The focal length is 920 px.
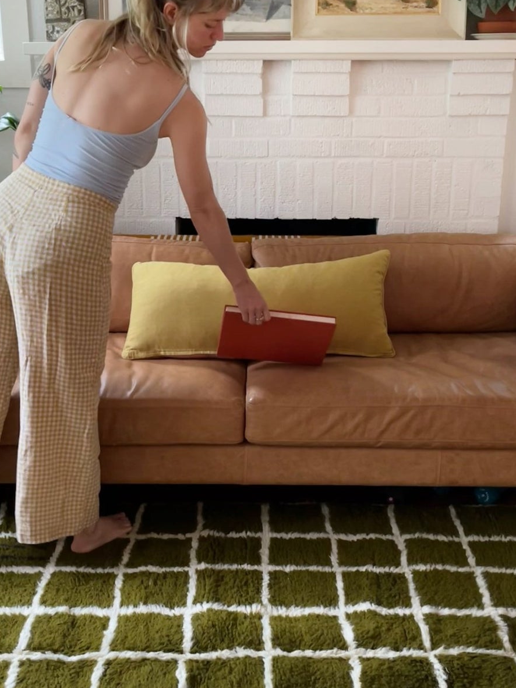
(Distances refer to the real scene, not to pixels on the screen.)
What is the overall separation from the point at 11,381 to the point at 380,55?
1.72 meters

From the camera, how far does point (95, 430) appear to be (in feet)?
7.47

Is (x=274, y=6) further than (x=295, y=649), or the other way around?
(x=274, y=6)

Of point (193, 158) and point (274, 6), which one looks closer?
point (193, 158)

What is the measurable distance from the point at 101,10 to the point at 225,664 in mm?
2280

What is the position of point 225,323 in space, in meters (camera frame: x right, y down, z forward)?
(-0.09, -0.05, 2.50)

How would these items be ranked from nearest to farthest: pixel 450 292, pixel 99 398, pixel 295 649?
pixel 295 649 → pixel 99 398 → pixel 450 292

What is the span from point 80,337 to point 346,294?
90 centimetres

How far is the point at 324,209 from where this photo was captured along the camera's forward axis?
11.0ft

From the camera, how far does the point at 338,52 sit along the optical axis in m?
3.14

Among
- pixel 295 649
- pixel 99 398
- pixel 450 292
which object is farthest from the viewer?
pixel 450 292

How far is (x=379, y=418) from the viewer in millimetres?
2446

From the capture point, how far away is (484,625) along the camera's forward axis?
209 centimetres

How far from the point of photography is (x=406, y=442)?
247 centimetres

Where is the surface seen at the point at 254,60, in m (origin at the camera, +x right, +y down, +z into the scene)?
(-0.01, -0.98, 3.17)

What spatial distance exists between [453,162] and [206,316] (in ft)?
3.88

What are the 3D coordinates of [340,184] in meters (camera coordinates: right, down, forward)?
(0.30, -0.57, 3.31)

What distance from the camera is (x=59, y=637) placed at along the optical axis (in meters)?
2.03

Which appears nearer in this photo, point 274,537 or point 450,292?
point 274,537

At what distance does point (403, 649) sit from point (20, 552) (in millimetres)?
1024

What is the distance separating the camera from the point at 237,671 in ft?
6.31

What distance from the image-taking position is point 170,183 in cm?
333

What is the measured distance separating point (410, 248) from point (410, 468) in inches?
32.3
